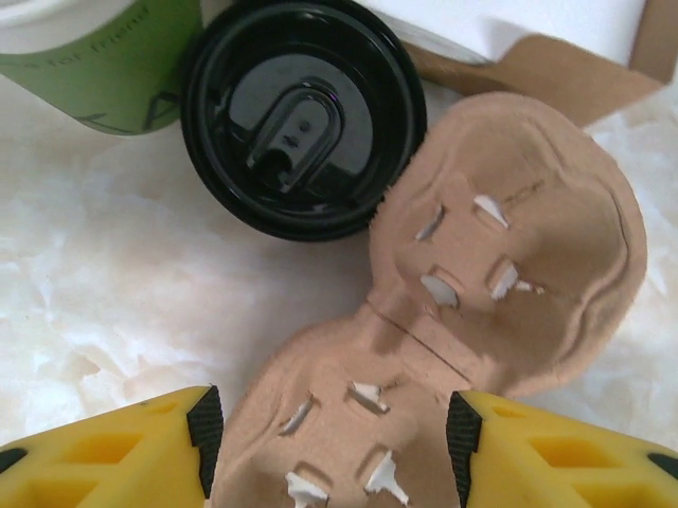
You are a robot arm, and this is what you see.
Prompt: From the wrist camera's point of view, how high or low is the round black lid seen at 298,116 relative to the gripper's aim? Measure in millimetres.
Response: Up by 50 millimetres.

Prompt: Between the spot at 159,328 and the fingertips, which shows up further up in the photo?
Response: The spot at 159,328.

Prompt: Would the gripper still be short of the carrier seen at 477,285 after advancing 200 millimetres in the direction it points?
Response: Nope.

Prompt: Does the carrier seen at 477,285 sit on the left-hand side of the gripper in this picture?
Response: Nope.

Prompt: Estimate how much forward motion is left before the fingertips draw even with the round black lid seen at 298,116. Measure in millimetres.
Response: About 101 millimetres.

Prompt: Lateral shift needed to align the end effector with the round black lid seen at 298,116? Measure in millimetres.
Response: Left by 15 millimetres.

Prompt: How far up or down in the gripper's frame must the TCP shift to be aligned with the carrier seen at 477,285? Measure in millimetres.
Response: Down by 30 millimetres.

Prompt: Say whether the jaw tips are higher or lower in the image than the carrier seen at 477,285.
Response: Lower.

